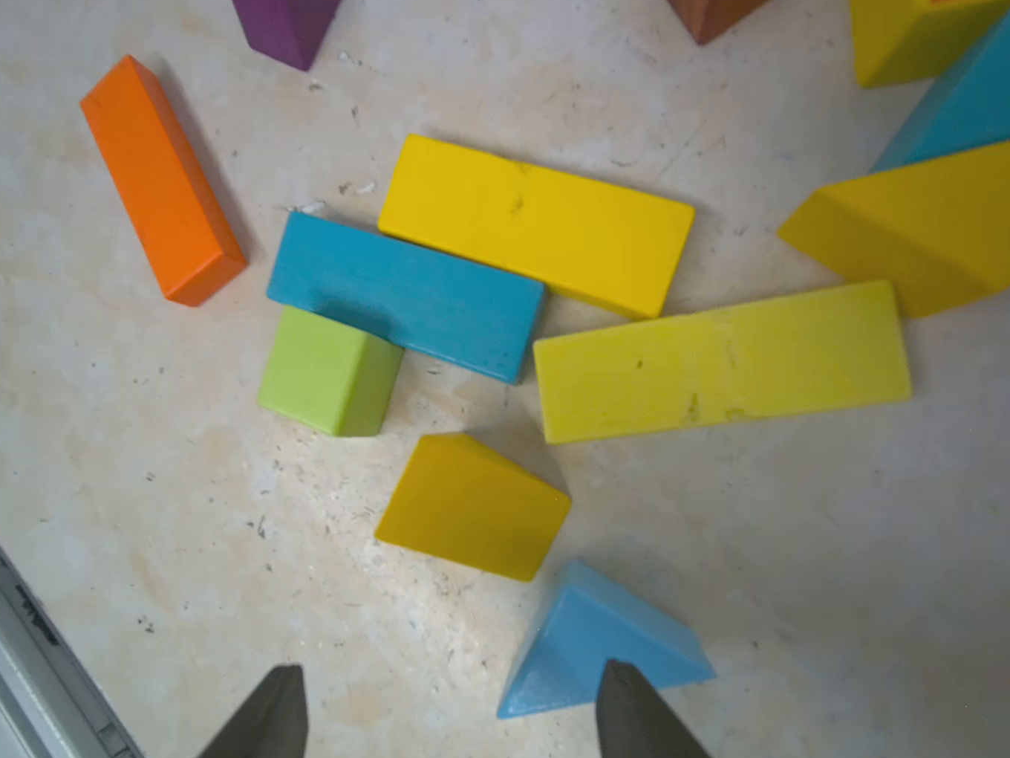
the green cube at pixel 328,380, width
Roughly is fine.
About 4 centimeters.
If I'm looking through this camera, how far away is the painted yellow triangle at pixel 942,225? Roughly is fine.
About 11 centimeters.
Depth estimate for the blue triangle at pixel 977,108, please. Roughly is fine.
About 11 centimeters.
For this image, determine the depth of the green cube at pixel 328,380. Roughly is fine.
About 14 centimeters.
